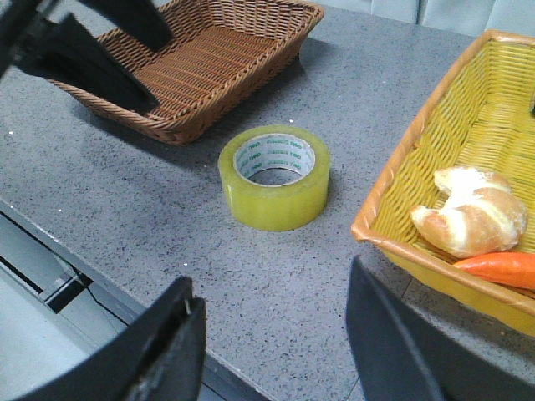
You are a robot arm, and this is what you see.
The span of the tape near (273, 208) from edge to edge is 102 mm.
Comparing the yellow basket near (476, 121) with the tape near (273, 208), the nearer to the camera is the tape.
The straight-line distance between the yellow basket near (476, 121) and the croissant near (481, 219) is 209 mm.
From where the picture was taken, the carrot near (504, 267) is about 315 mm away.
